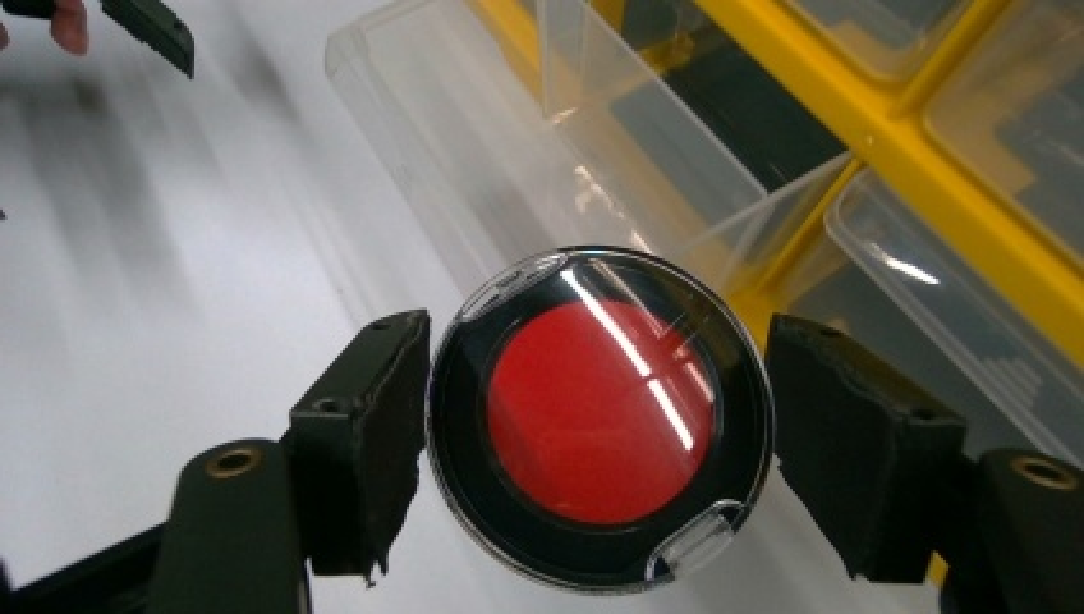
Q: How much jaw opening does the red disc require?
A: 33 mm
